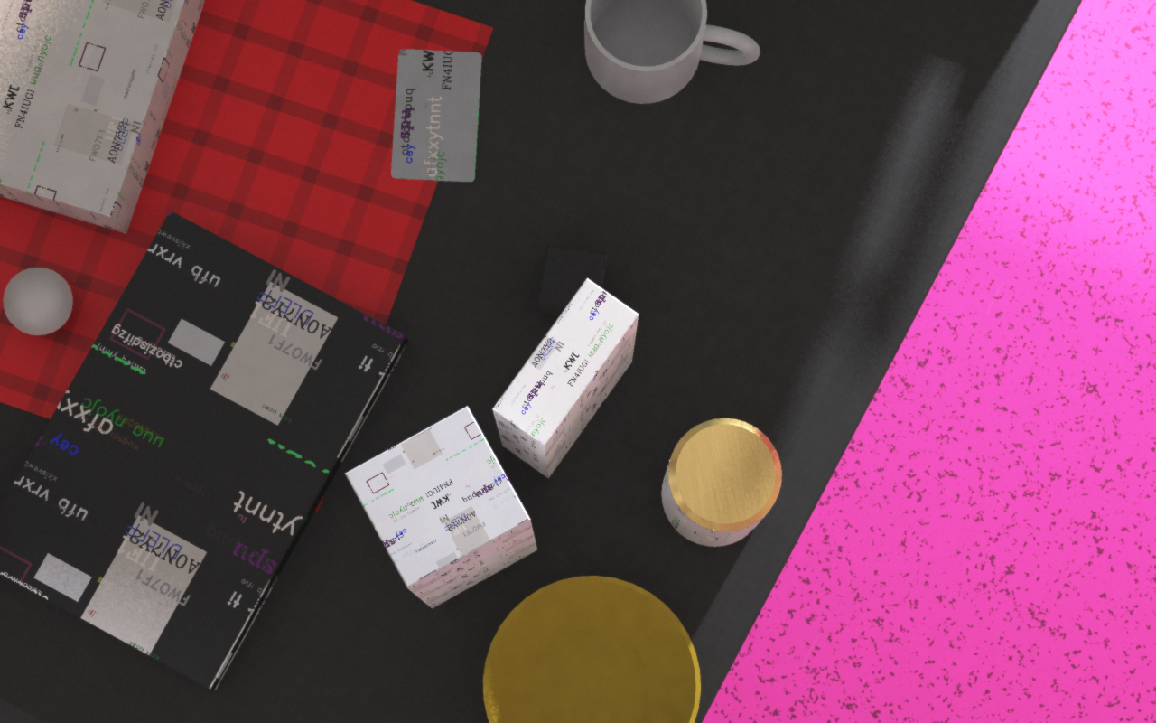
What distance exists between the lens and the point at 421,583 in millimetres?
1277

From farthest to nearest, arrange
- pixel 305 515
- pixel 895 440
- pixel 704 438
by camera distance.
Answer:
pixel 895 440 > pixel 305 515 > pixel 704 438

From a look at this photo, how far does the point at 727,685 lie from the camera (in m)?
2.104

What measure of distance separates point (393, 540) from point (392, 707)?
23.3cm

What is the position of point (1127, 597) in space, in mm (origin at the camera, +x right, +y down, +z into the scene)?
(494, 212, 2115)

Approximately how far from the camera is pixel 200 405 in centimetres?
146.9

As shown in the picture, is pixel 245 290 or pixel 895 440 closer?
pixel 245 290

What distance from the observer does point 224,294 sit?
148.0cm

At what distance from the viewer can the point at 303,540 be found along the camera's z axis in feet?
4.856

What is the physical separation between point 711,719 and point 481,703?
66.8 cm

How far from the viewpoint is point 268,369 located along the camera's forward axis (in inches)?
57.96

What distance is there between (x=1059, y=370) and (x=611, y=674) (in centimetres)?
82.3

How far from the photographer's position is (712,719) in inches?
82.63

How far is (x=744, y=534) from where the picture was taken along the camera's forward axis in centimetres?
143.4

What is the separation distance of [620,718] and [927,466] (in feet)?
2.445

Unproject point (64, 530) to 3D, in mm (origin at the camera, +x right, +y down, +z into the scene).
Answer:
(-318, 104, 1457)
